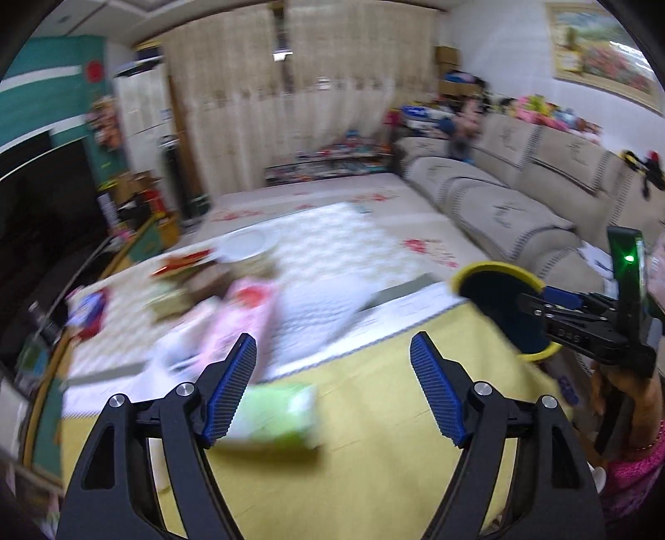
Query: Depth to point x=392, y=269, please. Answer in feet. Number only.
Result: 1.2
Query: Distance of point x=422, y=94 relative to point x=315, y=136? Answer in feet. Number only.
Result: 4.4
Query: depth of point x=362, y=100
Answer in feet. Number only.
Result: 7.5
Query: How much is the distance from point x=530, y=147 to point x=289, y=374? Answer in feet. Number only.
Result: 6.5
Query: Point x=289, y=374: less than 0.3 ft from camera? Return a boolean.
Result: false
